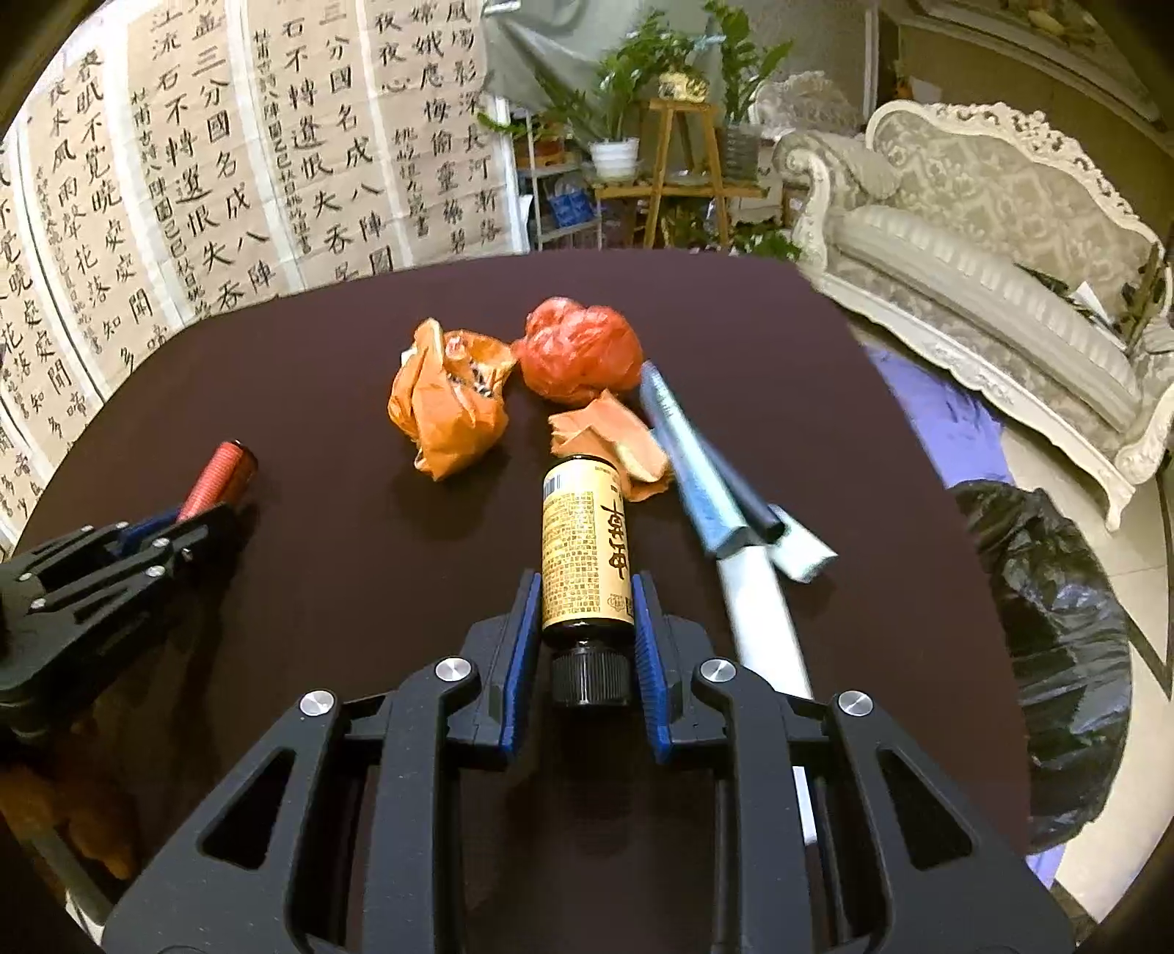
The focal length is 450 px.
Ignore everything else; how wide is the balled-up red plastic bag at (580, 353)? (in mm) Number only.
54
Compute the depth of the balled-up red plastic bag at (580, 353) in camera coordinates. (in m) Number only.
0.184
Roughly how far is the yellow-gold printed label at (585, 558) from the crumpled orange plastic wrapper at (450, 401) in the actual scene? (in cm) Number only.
9.1
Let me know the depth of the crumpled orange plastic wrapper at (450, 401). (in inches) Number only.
6.6
